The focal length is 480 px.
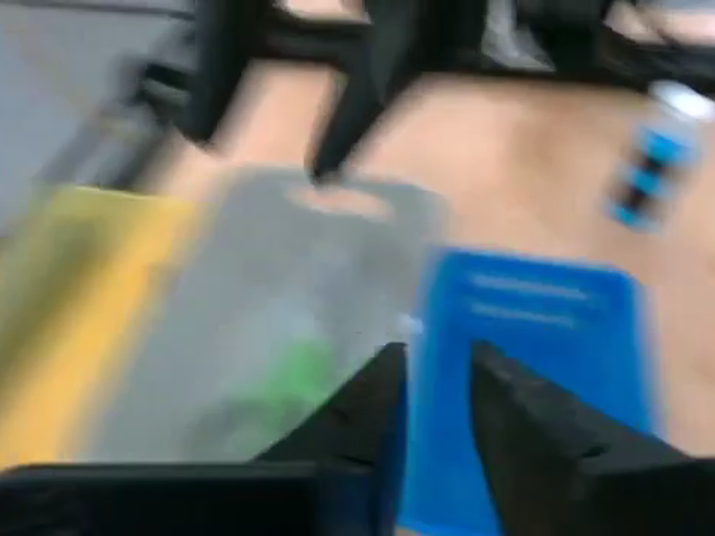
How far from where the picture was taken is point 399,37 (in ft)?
0.428

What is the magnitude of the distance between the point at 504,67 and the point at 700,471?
0.493m

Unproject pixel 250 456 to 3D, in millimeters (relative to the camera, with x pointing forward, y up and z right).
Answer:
(260, -101, -56)

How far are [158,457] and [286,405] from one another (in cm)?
7.8

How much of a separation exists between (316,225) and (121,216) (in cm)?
13.5

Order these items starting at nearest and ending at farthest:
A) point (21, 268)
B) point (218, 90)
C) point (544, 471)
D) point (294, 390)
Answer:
point (544, 471) → point (218, 90) → point (294, 390) → point (21, 268)

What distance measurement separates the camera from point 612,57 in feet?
1.461

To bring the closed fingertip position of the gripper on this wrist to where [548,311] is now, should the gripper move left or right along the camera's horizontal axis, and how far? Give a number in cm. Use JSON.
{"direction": "right", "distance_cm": 10.2}

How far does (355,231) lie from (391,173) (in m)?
0.096

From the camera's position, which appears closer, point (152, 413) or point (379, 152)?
point (152, 413)

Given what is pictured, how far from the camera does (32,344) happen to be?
0.327 meters

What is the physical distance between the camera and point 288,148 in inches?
16.89

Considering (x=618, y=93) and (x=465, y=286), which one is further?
(x=618, y=93)

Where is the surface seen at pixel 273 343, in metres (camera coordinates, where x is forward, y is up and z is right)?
(0.313, -0.048, -0.053)

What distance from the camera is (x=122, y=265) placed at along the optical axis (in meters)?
0.359

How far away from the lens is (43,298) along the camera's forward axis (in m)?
0.340

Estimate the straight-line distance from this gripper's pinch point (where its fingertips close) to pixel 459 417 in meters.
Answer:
0.183

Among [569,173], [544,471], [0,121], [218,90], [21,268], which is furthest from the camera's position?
[0,121]

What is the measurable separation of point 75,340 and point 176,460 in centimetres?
11.6

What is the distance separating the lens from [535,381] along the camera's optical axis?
79 mm

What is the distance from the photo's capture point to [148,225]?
1.136 feet

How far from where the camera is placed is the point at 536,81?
0.461 meters

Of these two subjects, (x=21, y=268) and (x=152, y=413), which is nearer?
(x=152, y=413)

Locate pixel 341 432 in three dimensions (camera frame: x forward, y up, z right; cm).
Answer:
(6.5, -2.2, -0.2)

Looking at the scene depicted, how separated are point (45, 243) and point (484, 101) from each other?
375 mm

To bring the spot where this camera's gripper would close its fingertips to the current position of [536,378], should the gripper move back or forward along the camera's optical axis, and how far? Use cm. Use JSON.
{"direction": "back", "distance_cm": 2.7}

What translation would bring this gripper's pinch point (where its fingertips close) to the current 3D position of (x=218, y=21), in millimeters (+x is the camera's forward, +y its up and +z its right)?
(33, 91, -57)
